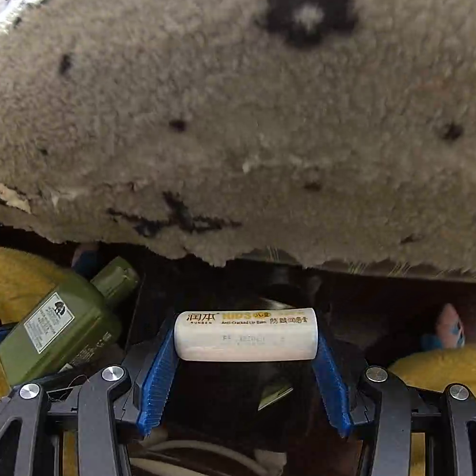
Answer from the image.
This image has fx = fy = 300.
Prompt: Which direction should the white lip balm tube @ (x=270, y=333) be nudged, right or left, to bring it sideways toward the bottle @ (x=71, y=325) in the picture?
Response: left

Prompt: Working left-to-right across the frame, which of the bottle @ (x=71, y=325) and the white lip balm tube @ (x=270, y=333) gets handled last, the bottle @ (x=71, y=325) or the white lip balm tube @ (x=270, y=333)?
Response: the white lip balm tube

